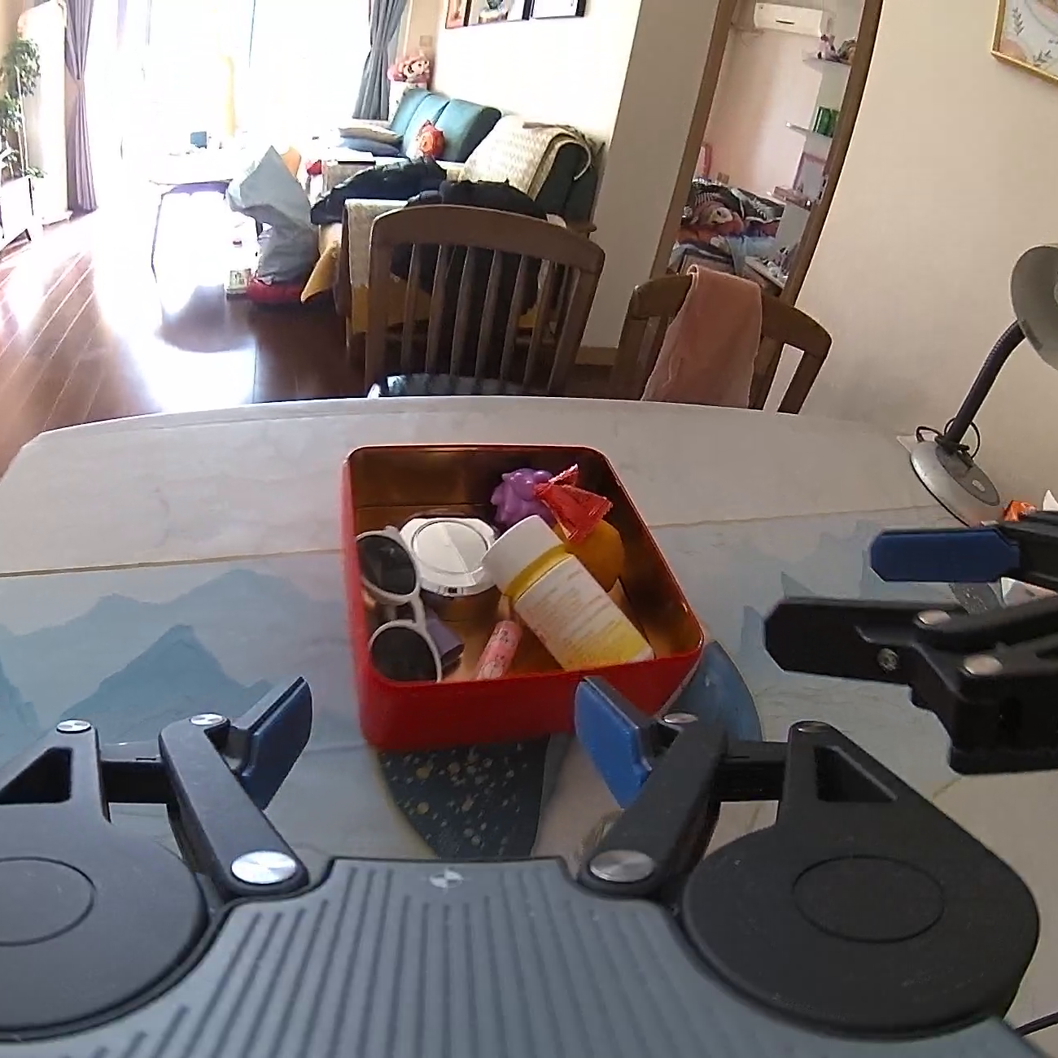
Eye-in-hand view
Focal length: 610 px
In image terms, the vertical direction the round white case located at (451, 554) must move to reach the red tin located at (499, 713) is down.
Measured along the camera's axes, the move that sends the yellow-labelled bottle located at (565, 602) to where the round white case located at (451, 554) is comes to 5.9 cm to the left, 2.4 cm up and 5.6 cm forward.
